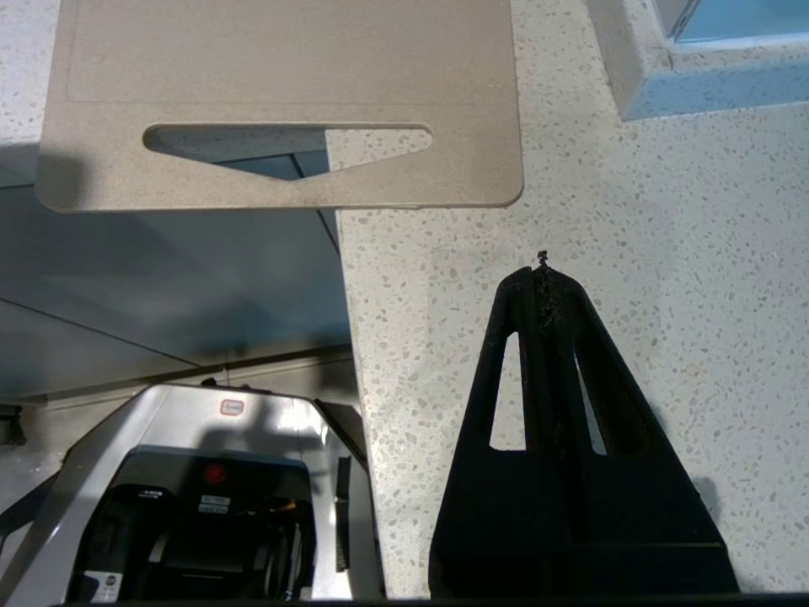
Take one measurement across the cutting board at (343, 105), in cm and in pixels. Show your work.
Real size ≈ 25.2 cm
Endpoints: (46, 105), (517, 105)
Apparent size = 517 - 46 = 471 px
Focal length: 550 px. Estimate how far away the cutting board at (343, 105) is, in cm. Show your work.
Distance = focal length × real size / apparent size = 550 × 25.2 / 471 = 29.4 cm
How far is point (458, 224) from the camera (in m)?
0.295
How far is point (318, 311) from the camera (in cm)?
81.5
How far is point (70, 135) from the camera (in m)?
0.283
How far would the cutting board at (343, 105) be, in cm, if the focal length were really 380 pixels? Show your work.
Distance = focal length × real size / apparent size = 380 × 25.2 / 471 = 20.3 cm
